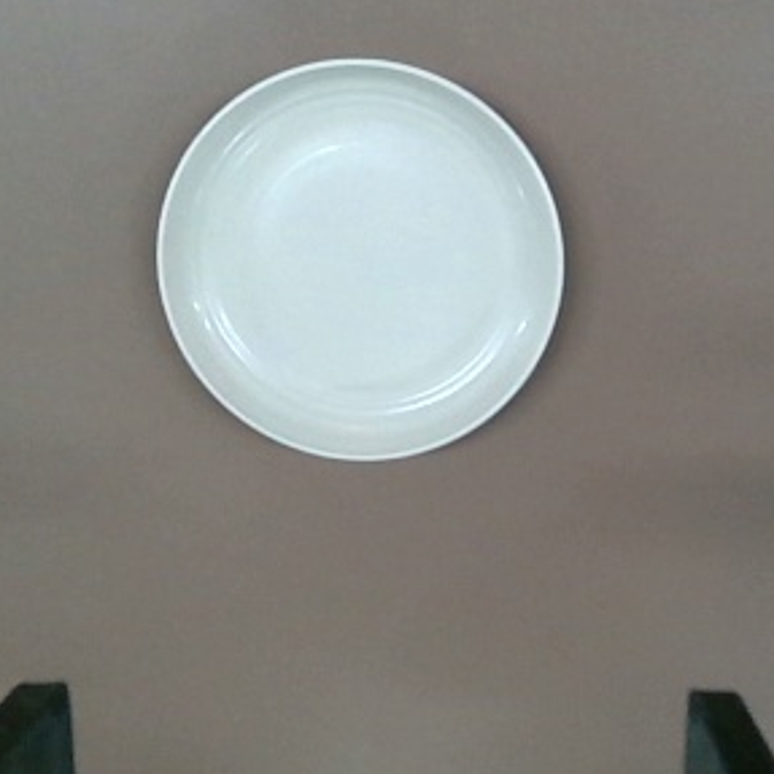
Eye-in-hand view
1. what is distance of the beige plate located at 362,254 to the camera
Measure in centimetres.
52.9cm
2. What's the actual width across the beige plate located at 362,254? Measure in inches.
7.8in
